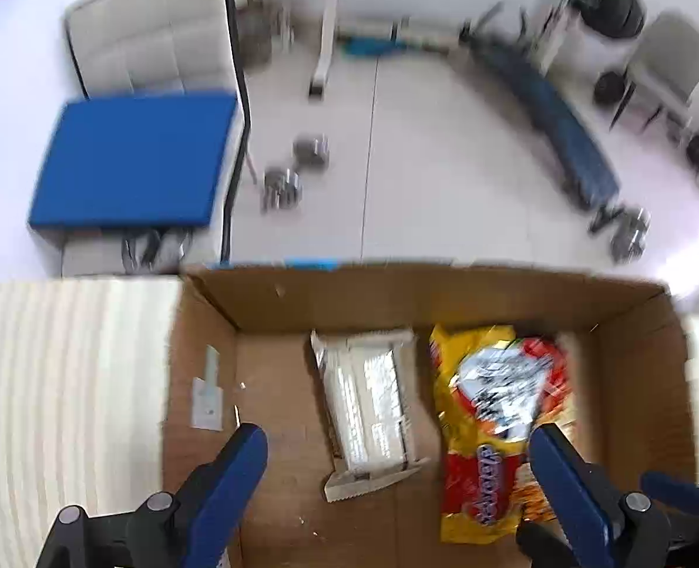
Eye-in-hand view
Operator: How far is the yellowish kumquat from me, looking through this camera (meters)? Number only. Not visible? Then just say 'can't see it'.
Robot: can't see it
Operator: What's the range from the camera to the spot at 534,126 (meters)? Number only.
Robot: 1.59
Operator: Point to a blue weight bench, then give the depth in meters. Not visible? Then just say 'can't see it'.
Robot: 558,125, 1.34 meters
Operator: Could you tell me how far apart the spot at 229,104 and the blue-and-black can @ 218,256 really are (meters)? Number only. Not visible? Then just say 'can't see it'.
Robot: can't see it
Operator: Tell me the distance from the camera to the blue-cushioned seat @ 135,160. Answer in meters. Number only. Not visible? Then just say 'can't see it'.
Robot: 0.67
